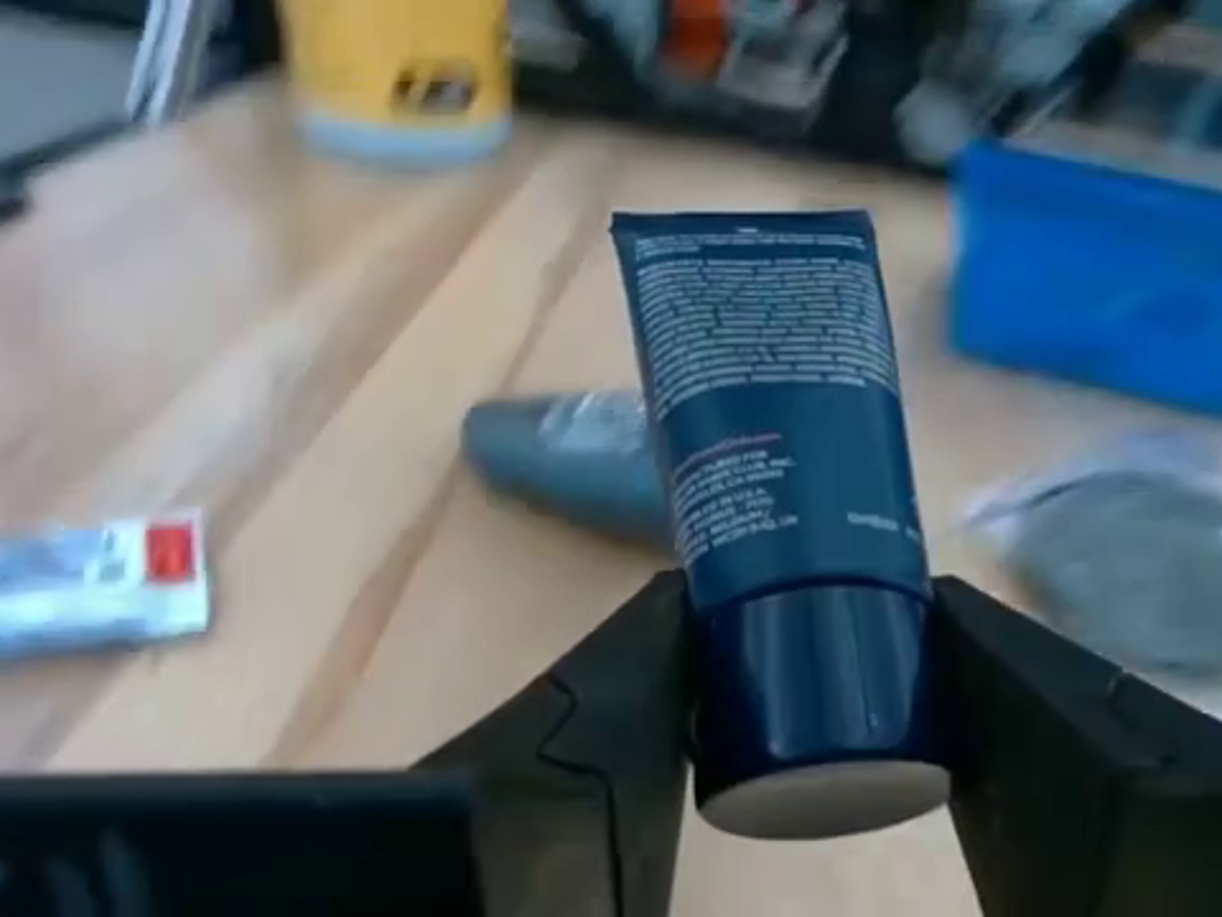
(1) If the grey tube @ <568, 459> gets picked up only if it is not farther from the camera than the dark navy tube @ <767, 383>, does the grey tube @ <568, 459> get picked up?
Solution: no
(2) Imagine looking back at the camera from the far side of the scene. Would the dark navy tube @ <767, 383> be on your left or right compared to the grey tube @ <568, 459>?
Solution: left
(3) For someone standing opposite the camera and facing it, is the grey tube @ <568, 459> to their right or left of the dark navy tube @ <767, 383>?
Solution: right
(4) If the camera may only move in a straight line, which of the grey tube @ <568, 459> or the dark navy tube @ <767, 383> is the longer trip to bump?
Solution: the grey tube
